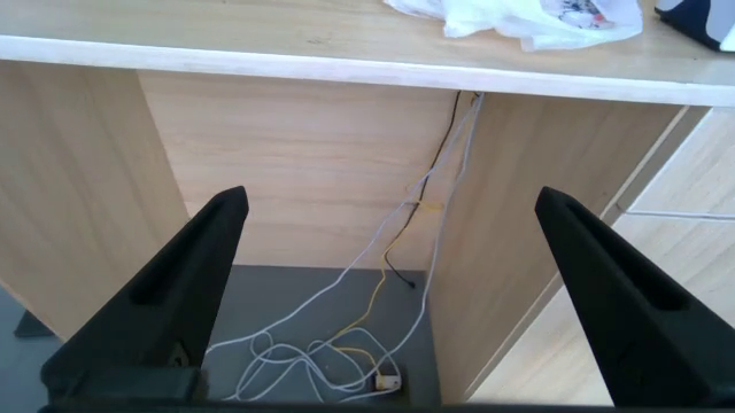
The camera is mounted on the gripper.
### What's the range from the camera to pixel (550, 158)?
543 mm

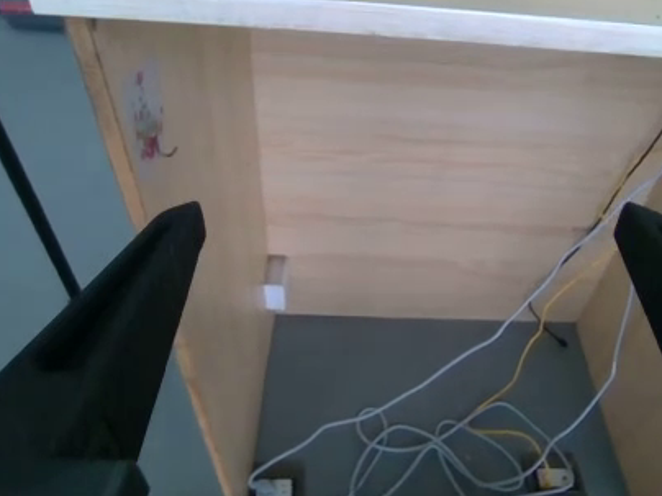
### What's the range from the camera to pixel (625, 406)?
1036 mm

